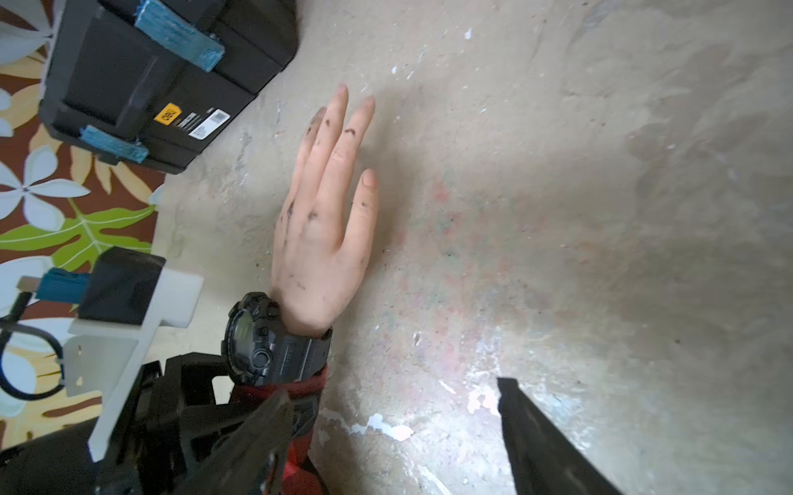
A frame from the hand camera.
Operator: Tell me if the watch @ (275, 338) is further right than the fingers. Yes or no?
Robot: No
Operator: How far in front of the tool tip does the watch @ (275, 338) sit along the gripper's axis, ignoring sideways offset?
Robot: Ignoring sideways offset, the watch @ (275, 338) is ahead of the fingertips along the gripper's axis by 2.7 inches.
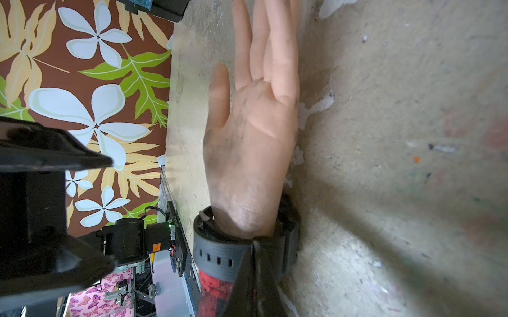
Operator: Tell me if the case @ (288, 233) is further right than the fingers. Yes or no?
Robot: Yes
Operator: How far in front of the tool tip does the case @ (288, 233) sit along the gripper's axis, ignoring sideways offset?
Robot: Ignoring sideways offset, the case @ (288, 233) is ahead of the fingertips along the gripper's axis by 0.7 inches.
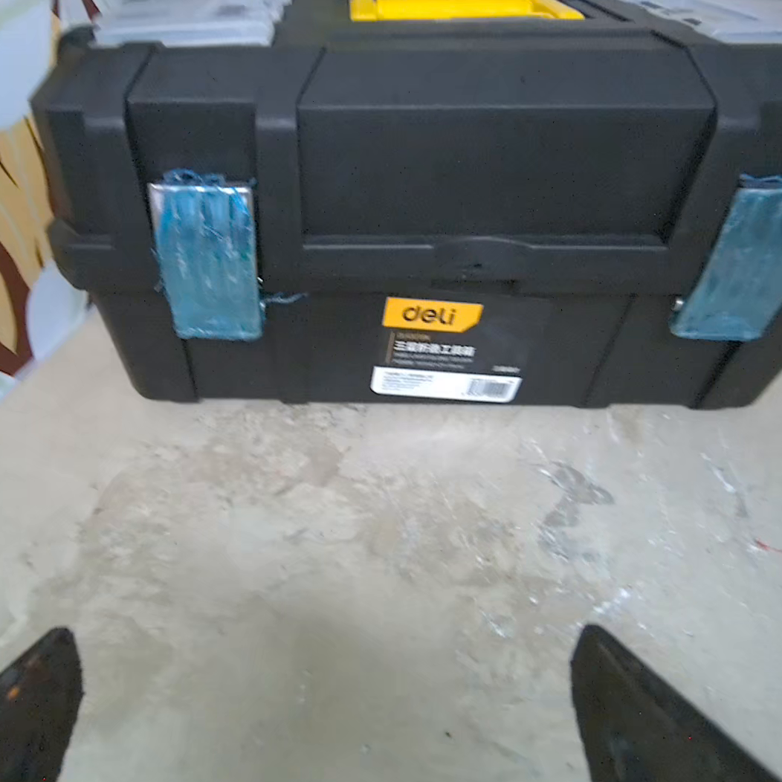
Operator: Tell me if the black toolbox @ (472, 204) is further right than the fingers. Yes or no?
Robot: Yes
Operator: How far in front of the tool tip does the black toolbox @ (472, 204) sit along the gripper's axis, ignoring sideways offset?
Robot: Ignoring sideways offset, the black toolbox @ (472, 204) is ahead of the fingertips along the gripper's axis by 6.7 inches.
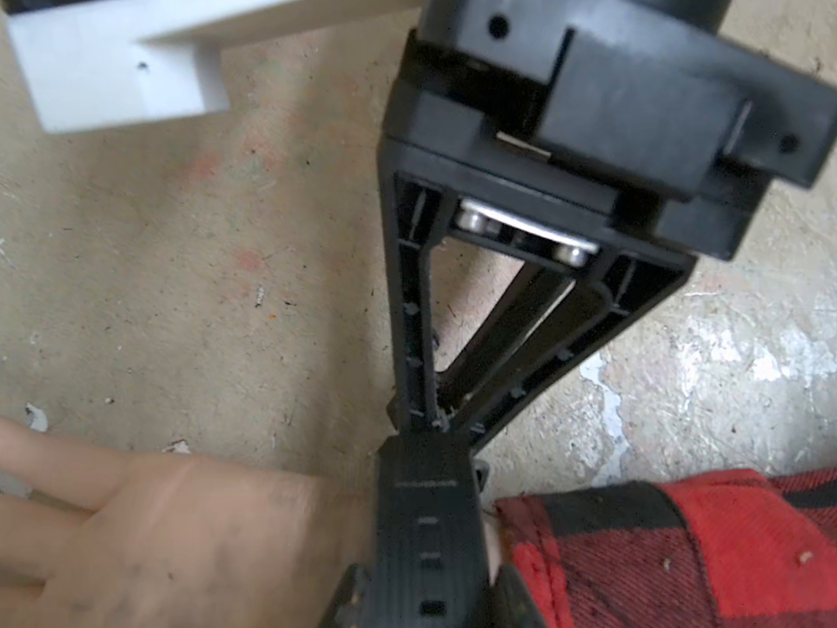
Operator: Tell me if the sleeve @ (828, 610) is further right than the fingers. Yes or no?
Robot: Yes
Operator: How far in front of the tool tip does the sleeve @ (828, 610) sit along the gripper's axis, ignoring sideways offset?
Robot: Ignoring sideways offset, the sleeve @ (828, 610) is ahead of the fingertips along the gripper's axis by 0.5 inches.
